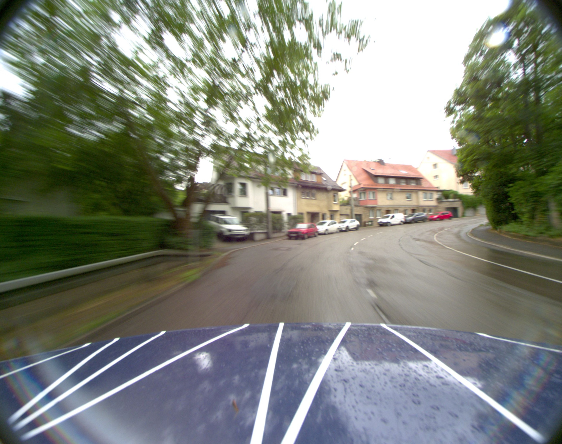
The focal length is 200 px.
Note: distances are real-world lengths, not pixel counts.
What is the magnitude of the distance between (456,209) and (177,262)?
48219mm

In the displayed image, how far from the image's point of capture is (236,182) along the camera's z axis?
2002 centimetres

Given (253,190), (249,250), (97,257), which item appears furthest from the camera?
(253,190)

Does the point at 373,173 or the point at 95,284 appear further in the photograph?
the point at 373,173

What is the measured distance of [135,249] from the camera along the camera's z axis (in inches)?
297

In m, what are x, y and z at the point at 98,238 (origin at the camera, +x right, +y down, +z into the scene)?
(-5.77, 0.45, 6.19)

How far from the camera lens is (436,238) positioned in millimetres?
14350

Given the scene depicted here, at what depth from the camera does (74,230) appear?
561cm

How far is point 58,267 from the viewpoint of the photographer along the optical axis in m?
5.21

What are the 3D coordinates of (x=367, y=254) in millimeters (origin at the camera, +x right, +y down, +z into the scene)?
(4029, 1446, 9349)

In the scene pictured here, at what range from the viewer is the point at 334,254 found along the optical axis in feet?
31.1

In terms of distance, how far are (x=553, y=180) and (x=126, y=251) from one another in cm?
1720

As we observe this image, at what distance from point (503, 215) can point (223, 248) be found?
18622mm

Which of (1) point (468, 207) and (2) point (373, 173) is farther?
(1) point (468, 207)

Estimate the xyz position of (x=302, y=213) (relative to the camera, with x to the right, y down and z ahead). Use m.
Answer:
(2.68, -1.42, 25.58)

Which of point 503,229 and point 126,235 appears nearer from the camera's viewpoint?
point 126,235

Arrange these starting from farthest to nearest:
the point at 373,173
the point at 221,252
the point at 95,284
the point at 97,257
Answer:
1. the point at 373,173
2. the point at 221,252
3. the point at 97,257
4. the point at 95,284

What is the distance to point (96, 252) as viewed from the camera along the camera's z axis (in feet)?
20.1

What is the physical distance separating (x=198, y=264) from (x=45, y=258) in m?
3.73

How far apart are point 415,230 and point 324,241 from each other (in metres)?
11.4

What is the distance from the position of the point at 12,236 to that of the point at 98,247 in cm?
171

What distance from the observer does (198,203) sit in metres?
18.7

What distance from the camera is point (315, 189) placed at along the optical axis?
88.0ft
